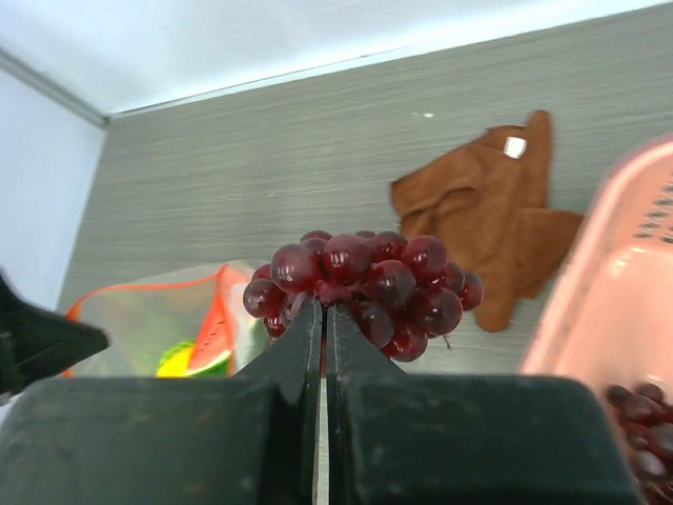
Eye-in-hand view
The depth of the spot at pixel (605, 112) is 18.5 inches.
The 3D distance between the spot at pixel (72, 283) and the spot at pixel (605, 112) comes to 35.9 inches.
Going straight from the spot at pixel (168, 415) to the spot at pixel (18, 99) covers 39.4 inches.
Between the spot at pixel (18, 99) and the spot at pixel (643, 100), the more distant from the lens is the spot at pixel (18, 99).
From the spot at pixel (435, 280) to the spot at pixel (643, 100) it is 18.4 inches.
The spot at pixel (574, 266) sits 11.6 inches from the camera.
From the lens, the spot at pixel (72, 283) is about 31.5 inches away.
